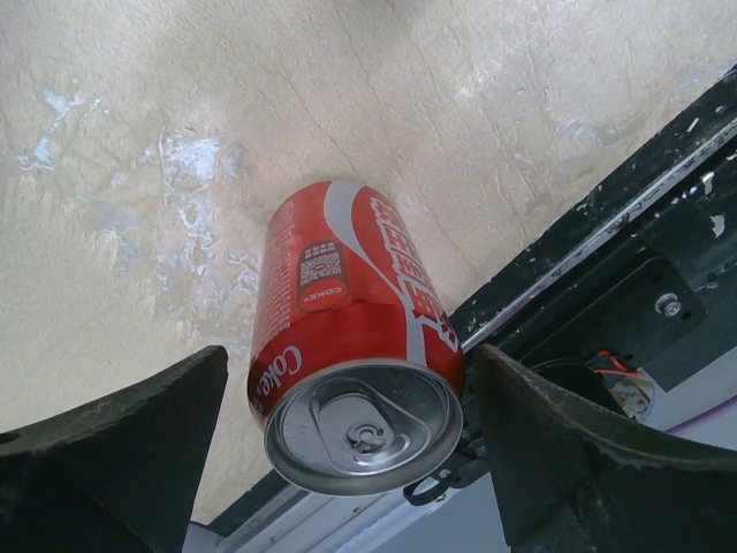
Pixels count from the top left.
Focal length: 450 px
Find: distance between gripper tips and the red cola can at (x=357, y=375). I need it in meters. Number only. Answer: 0.037
